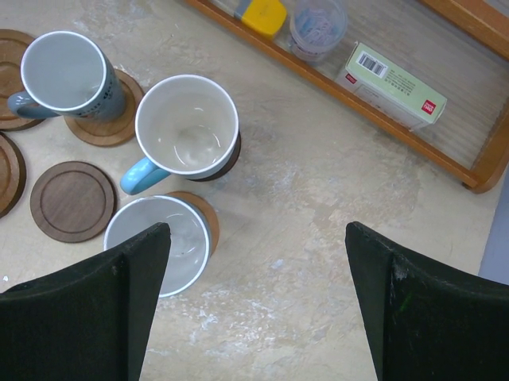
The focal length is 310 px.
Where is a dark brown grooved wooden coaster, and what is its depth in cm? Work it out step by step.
Pixel: (73, 198)
Opposite edges: (43, 231), (102, 172)
Apparent size = √((102 - 43)² + (231 - 172)²) = 83 px
True size ≈ 8.9 cm
Distance = focal length × true size / apparent size = 310 × 8.9 / 83 = 33.2 cm
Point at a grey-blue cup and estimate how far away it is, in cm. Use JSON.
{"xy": [69, 79], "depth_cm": 30.7}
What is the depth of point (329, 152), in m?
0.377
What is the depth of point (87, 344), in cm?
7.8
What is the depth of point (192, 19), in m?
0.367
